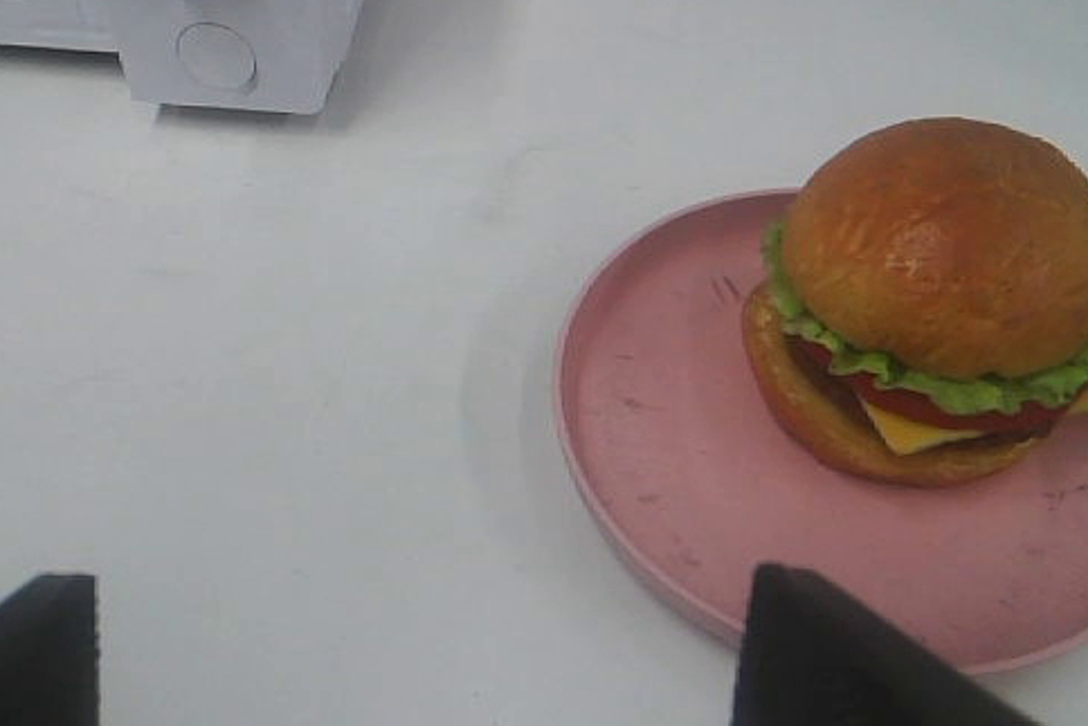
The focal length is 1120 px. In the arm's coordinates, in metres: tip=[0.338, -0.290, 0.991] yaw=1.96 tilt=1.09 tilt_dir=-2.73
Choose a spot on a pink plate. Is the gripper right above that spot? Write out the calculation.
Pink plate: at (713, 450)
Spot straight below the gripper: below the picture
Gap right in the picture ~ 0.107 m
Gap up in the picture ~ 0.194 m
Picture right, in the arm's axes = (cos(yaw), sin(yaw)) = (cos(1.96), sin(1.96)) = (-0.379, 0.925)
Picture up, in the arm's axes = (-sin(yaw), cos(yaw)) = (-0.925, -0.379)
Move = gap right * picture right + gap up * picture up = 0.107 * (-0.379, 0.925) + 0.194 * (-0.925, -0.379) = (-0.220, 0.025) m
Target = tip + move = (0.338, -0.290) + (-0.220, 0.025) = (0.118, -0.265) m
Length of the move = sqrt((-0.220)**2 + 0.025**2) = 0.221 m
Lined up (within 0.02 m)? 0.221 >= 0.02, so no
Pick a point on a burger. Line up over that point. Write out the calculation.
Burger: at (945, 300)
Spot straight below the gripper: below the picture
Gap right in the picture ~ 0.158 m
Gap up in the picture ~ 0.182 m
Picture right, in the arm's axes = (cos(yaw), sin(yaw)) = (cos(1.96), sin(1.96)) = (-0.379, 0.925)
Picture up, in the arm's axes = (-sin(yaw), cos(yaw)) = (-0.925, -0.379)
Move = gap right * picture right + gap up * picture up = 0.158 * (-0.379, 0.925) + 0.182 * (-0.925, -0.379) = (-0.228, 0.077) m
Target = tip + move = (0.338, -0.290) + (-0.228, 0.077) = (0.110, -0.213) m
Length of the move = sqrt((-0.228)**2 + 0.077**2) = 0.241 m
Lined up already (within 0.02 m)? 0.241 >= 0.02, so no
